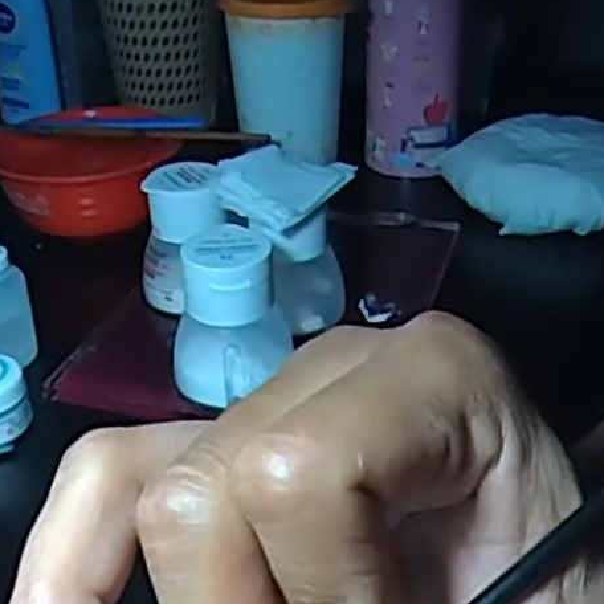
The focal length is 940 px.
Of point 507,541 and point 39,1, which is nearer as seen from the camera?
point 507,541

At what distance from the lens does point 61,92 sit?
27.39 inches

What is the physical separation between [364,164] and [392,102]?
0.047 meters

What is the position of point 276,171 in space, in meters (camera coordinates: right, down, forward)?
(-0.011, -0.058, 0.420)

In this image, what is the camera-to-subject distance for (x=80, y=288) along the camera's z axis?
0.533 metres

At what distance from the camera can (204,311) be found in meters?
0.379

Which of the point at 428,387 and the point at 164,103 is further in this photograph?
the point at 164,103

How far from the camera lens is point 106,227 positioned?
52.5cm

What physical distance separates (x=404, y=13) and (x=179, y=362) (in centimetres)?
27.8

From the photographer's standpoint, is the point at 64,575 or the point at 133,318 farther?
the point at 133,318

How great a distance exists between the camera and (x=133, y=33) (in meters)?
0.638

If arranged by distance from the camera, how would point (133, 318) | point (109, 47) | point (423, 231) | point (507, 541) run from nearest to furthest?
point (507, 541), point (133, 318), point (423, 231), point (109, 47)

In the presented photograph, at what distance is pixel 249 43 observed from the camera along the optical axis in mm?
526

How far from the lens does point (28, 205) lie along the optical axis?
0.512 m

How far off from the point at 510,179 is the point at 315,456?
41.4cm

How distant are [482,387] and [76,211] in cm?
38.6

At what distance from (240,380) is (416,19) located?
27.8 centimetres

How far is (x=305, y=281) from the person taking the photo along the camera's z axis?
0.457m

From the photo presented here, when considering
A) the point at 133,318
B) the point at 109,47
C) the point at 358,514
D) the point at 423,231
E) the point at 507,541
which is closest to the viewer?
the point at 358,514

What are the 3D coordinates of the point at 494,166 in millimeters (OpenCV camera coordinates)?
(112, -79, 542)

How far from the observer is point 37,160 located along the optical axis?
557 millimetres

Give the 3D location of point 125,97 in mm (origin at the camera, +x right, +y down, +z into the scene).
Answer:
(-126, -147, 677)

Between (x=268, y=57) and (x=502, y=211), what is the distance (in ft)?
0.524
